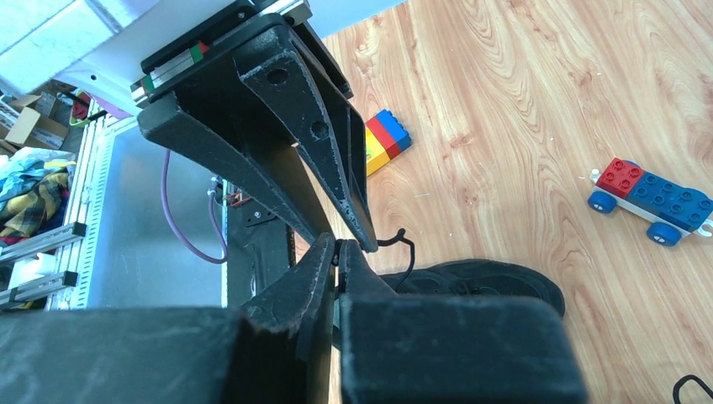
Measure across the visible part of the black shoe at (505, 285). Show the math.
Physical size ≈ 15.5 cm
Endpoints: (411, 272), (561, 293)
Size in the image = √((561 − 411)² + (293 − 272)²) = 151 px
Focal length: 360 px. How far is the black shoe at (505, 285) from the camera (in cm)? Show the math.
Distance from the camera = focal length × physical size / size in the image = 360 × 15.5 / 151 = 37.0 cm
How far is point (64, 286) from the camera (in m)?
0.731
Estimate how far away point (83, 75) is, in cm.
13.8
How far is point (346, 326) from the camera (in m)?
0.033
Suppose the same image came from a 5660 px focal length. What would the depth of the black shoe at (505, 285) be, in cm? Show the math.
Distance from the camera = focal length × physical size / size in the image = 5660 × 15.5 / 151 = 581.0 cm
